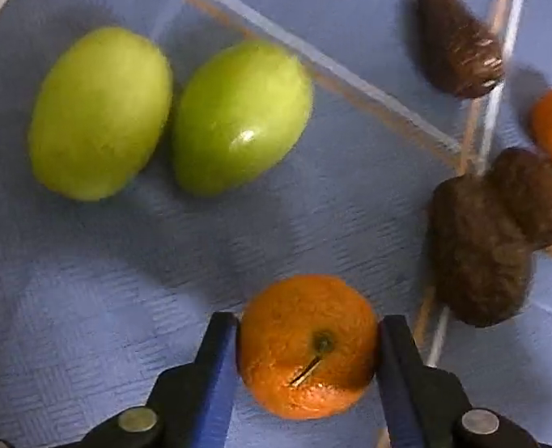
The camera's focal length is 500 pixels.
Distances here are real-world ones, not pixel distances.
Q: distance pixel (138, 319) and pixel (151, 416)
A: around 2.9 inches
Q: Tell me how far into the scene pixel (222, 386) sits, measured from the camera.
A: around 3.8 inches
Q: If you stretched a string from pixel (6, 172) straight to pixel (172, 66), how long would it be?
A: around 2.7 inches
